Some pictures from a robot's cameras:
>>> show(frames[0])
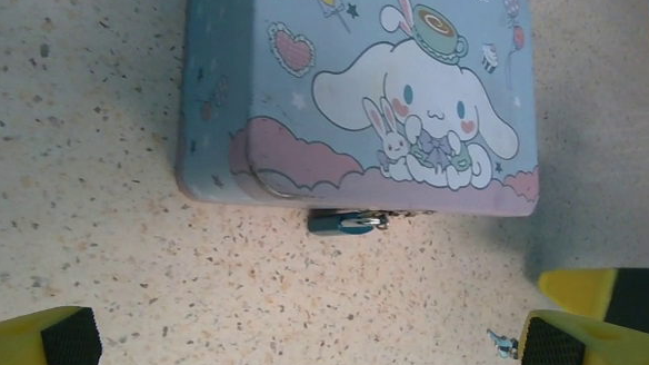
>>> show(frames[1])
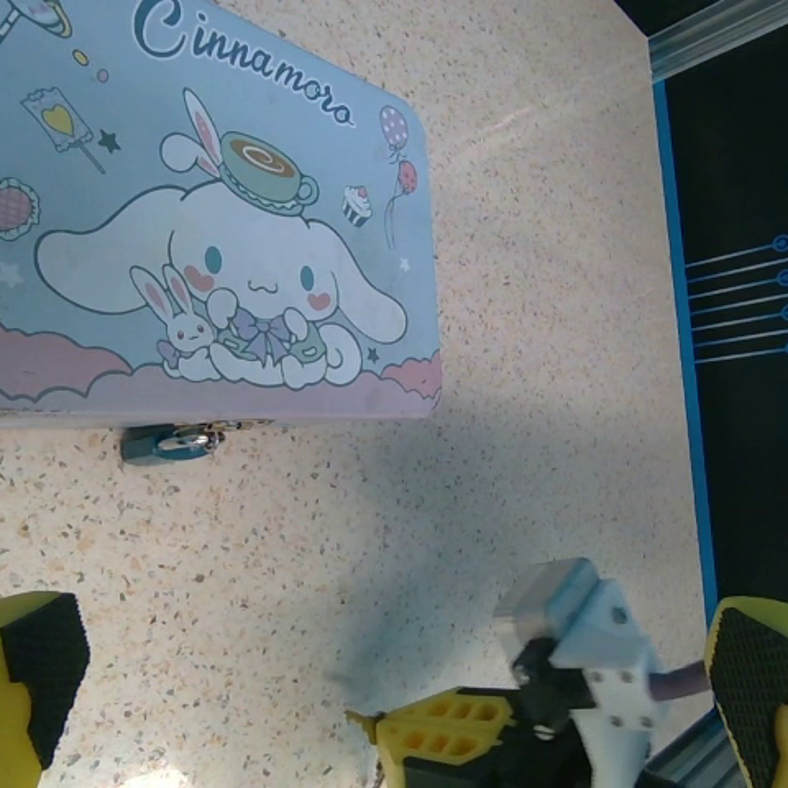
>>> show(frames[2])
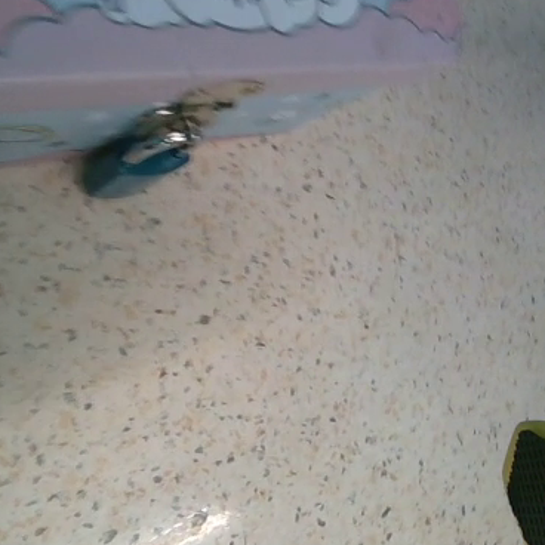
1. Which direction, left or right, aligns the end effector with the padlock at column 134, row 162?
Pretty sure it's left.
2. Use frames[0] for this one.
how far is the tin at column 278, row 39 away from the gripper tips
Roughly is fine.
It's 9 centimetres.
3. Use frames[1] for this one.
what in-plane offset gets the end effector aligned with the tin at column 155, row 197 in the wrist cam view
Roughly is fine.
It needs 7 centimetres to the left and 4 centimetres up.
